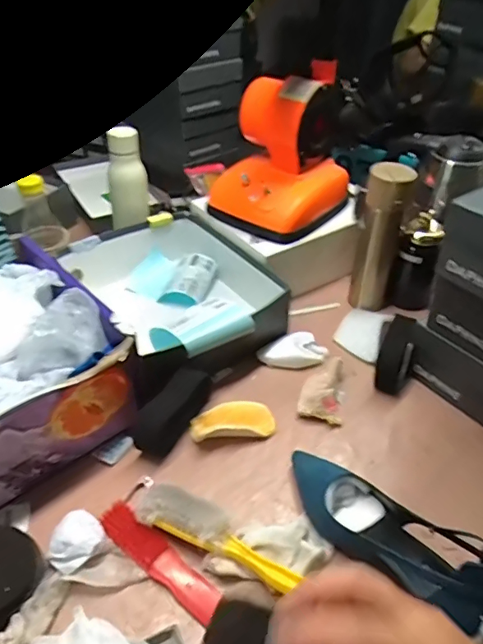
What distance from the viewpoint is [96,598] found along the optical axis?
51.7 cm

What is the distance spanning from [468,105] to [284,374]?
2.380ft

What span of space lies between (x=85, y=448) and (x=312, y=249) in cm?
52.1

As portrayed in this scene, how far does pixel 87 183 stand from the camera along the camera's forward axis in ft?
3.473

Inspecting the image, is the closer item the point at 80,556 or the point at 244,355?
the point at 80,556

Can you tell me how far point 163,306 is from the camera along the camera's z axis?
84.1 centimetres

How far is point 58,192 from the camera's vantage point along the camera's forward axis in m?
1.068

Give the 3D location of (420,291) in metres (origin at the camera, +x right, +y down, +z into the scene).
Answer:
(0.285, -0.049, 0.817)

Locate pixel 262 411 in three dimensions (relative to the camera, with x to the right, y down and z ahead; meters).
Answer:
(0.028, 0.118, 0.677)

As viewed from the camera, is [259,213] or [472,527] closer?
[472,527]

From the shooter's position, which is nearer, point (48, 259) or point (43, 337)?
point (43, 337)

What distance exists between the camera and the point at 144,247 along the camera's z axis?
895mm

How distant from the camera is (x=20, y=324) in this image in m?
0.649

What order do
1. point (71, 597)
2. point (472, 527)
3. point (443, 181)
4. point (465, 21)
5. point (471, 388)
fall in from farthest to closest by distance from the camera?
1. point (465, 21)
2. point (443, 181)
3. point (471, 388)
4. point (472, 527)
5. point (71, 597)

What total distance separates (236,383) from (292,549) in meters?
0.262

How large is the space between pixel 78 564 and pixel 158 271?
1.716 feet

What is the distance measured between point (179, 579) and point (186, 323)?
30.9 cm

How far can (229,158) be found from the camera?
3.828 feet

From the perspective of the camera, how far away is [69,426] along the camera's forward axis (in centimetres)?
58.2

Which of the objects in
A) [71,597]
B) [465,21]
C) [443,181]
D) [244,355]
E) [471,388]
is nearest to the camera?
[71,597]

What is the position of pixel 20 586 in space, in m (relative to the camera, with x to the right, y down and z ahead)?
(-0.212, 0.253, 0.493)

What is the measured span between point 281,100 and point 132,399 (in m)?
0.488

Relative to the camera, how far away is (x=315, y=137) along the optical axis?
81.5 centimetres
